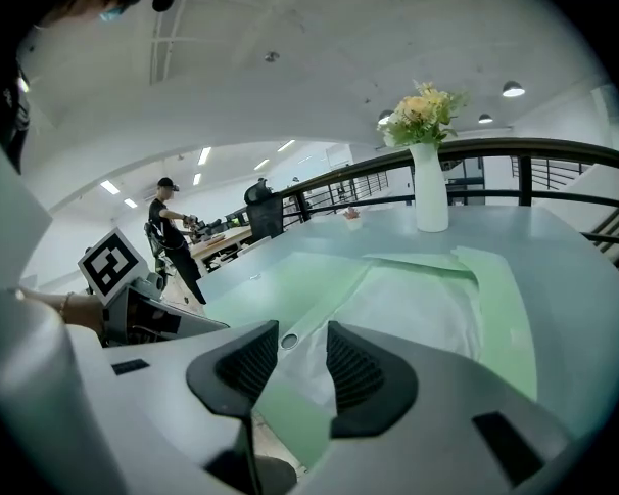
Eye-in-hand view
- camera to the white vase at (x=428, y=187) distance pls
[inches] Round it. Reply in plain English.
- Estimated at 13 inches.
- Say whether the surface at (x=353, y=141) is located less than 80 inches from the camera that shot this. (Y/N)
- N
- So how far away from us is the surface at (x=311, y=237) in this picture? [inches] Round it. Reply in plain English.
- About 24 inches.
